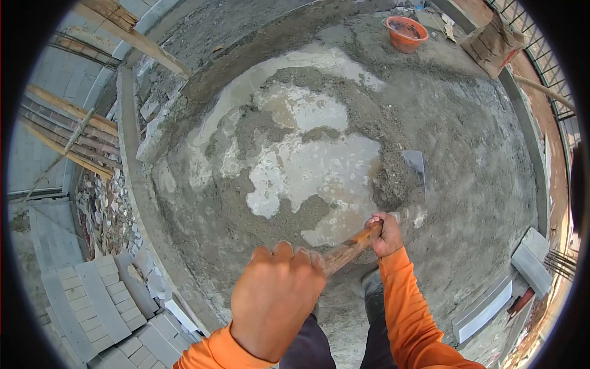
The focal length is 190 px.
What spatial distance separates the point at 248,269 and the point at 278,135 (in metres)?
0.744

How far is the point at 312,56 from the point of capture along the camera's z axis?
936mm

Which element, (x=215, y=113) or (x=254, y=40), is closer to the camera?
(x=254, y=40)

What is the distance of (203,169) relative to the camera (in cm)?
107.2

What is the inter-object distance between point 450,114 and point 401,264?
109.3 cm

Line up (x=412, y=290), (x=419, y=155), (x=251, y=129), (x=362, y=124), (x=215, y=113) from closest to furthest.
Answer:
(x=412, y=290), (x=419, y=155), (x=362, y=124), (x=251, y=129), (x=215, y=113)

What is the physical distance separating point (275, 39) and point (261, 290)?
116.6cm

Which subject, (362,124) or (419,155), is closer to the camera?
(419,155)

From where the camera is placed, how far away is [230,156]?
882 mm

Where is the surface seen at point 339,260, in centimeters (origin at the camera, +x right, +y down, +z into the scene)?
(6.1, 10.2, 25.5)

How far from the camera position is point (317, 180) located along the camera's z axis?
81.7 centimetres

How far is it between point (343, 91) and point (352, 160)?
31.7 centimetres

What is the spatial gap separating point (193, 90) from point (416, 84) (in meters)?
1.319

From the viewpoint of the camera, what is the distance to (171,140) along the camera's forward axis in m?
1.048

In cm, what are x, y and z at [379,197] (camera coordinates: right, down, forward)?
(34.8, 3.3, 75.5)

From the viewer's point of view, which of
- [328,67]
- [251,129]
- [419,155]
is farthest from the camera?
[328,67]

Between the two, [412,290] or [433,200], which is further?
[433,200]

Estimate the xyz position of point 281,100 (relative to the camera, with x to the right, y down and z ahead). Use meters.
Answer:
(-0.075, -0.417, 0.820)

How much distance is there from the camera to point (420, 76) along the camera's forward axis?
0.821 m

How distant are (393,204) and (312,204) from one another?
0.353 m

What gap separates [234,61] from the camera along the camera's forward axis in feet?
2.780

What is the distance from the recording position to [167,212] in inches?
44.09

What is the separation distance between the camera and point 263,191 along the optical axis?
2.809ft
